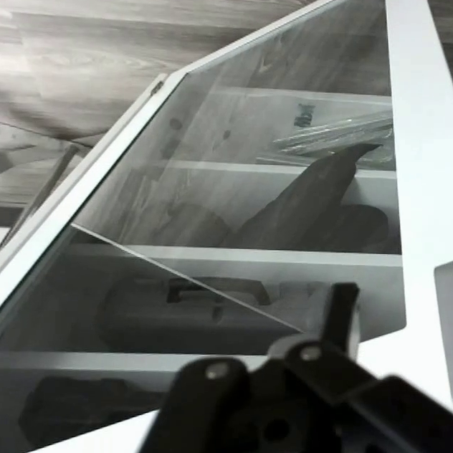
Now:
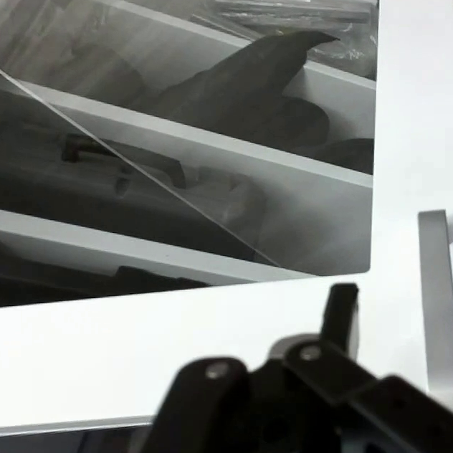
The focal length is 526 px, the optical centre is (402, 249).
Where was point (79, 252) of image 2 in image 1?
hidden
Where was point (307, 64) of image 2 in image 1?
[358, 173]
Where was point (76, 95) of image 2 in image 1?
[177, 247]
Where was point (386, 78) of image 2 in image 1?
[404, 166]
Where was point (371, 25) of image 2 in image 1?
hidden
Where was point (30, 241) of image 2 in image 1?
[150, 375]
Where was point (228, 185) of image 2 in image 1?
[306, 293]
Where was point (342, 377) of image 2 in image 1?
on the gripper
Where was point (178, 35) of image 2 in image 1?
[246, 178]
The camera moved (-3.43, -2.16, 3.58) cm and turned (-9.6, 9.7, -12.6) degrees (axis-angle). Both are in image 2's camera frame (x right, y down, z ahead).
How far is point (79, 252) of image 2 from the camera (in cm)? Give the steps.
Same point in image 1: hidden, so can't triangulate
Depth ≈ 54.6 cm
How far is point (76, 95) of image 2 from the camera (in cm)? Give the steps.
Same point in image 1: (177, 247)
Lens distortion: small
Without the rotation = (177, 247) rotated by (9.6, -9.7, 12.6) degrees = (73, 88)
Shift in y = 88 − 95 = -7 px, too small to triangulate
Depth ≈ 68.5 cm
